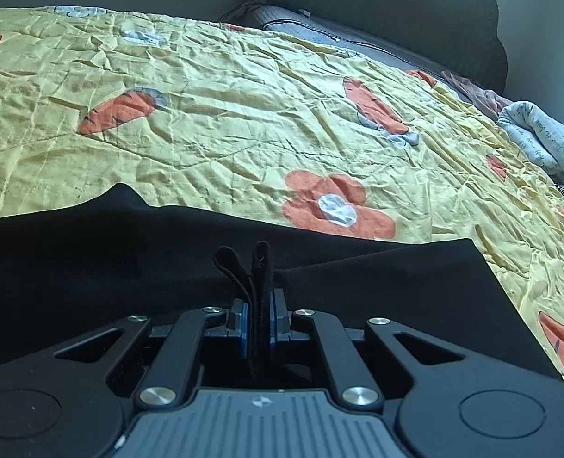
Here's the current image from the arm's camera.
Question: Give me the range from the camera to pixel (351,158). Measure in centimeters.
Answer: 34.5 cm.

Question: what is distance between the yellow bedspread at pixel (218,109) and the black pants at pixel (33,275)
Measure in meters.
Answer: 0.240 m.

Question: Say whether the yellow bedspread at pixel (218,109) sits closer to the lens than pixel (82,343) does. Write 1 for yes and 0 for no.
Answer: 0

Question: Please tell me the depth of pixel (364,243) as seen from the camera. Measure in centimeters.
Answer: 23.9 cm.

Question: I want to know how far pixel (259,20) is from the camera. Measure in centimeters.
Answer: 101.9 cm.

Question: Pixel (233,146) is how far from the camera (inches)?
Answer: 11.6 in.

